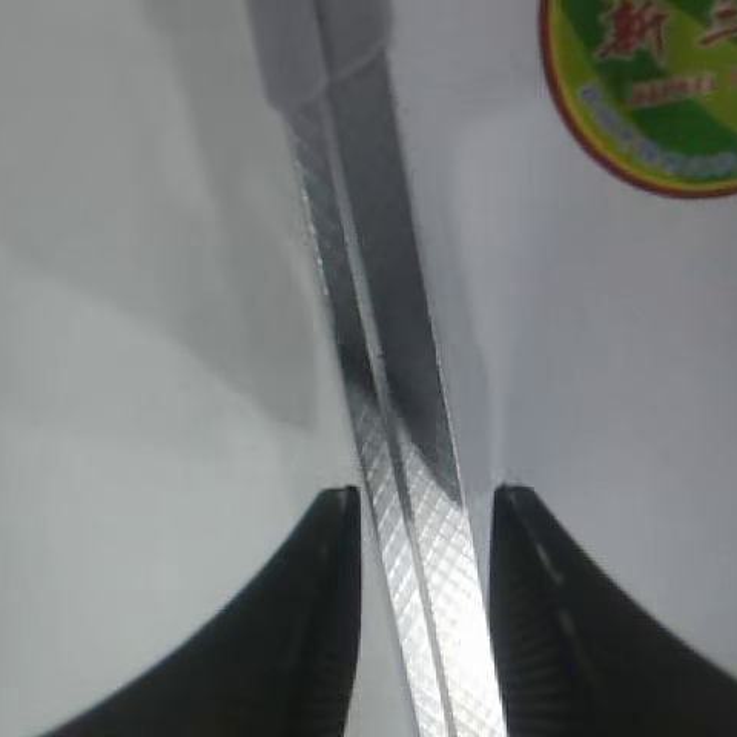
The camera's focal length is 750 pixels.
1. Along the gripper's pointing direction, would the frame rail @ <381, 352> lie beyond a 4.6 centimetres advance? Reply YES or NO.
NO
